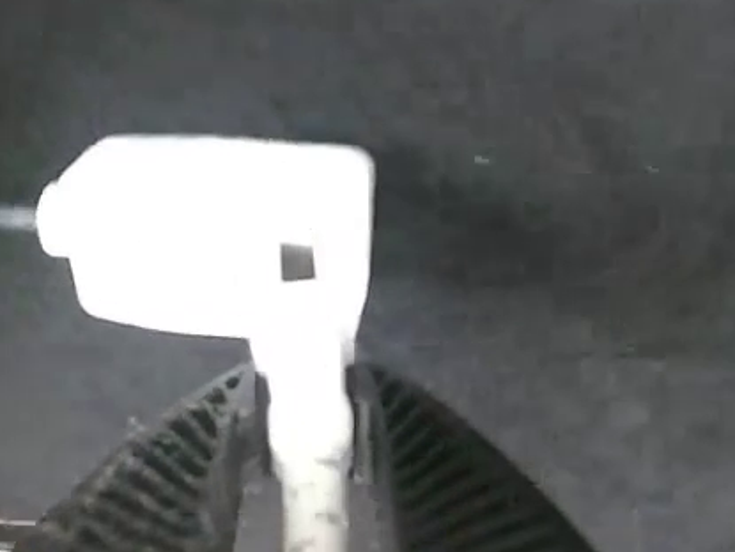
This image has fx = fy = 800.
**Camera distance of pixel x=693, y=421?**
16.4 cm

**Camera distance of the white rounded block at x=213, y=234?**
11.9 cm

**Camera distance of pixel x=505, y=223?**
13.8 cm

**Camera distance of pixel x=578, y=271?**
14.3 cm

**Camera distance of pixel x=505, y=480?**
10.1 cm

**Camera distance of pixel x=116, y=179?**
11.9 cm

